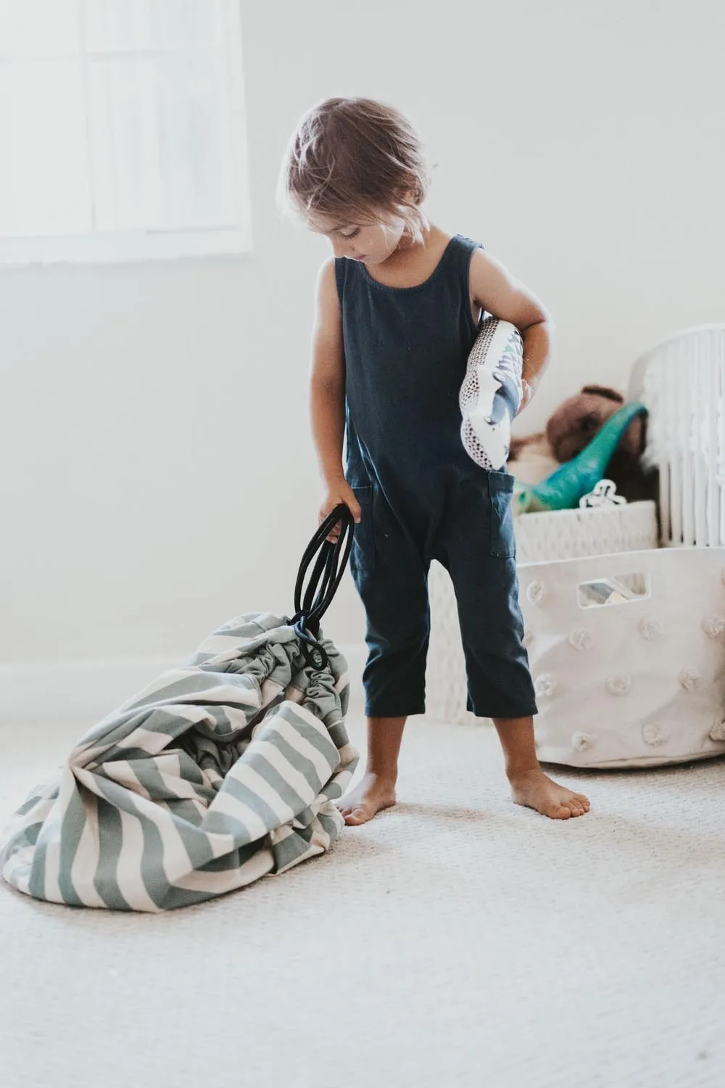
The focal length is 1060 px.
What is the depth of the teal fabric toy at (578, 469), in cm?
178.3
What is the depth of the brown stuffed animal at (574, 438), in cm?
186.8
